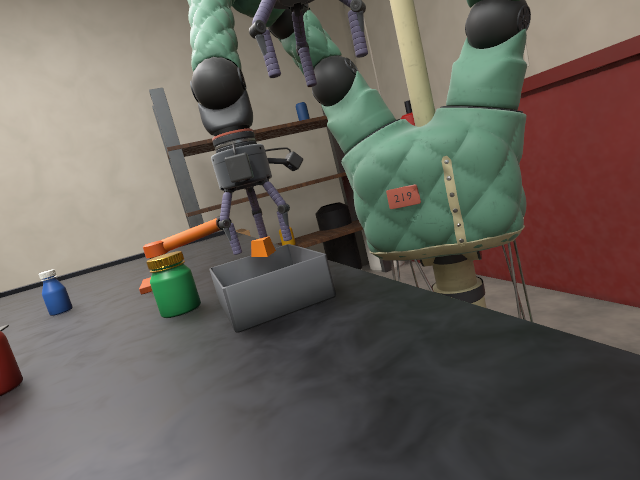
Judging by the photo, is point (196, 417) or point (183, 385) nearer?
point (196, 417)

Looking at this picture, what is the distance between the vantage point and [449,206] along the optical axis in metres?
0.78

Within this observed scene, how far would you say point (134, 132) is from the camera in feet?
13.02

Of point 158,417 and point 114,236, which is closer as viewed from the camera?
point 158,417

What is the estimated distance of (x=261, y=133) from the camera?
3.17 m

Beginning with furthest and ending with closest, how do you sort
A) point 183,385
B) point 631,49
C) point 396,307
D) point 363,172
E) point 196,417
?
1. point 631,49
2. point 363,172
3. point 396,307
4. point 183,385
5. point 196,417

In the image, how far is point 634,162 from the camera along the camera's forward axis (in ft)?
5.77

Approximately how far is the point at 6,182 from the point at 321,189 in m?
3.13

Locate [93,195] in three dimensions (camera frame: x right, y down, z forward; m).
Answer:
(-2.252, -0.442, 3.876)

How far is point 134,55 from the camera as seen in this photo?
154.40 inches

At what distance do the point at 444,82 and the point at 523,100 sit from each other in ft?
4.87

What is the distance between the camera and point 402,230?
833mm

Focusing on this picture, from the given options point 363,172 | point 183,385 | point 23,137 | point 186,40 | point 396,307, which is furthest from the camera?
point 186,40

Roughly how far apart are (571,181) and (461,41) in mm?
1763

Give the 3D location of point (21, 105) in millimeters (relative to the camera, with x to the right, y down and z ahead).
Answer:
(-2773, -1250, 3621)

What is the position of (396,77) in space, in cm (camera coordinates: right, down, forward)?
(81.0, -172.0, 412.6)

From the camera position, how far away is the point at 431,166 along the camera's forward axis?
0.77 meters

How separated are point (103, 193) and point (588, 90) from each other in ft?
13.18

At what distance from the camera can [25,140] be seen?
3.65 metres

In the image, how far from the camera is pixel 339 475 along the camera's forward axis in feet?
0.70

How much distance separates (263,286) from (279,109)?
4.31 metres

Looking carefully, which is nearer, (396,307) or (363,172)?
(396,307)

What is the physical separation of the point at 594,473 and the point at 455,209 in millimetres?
630
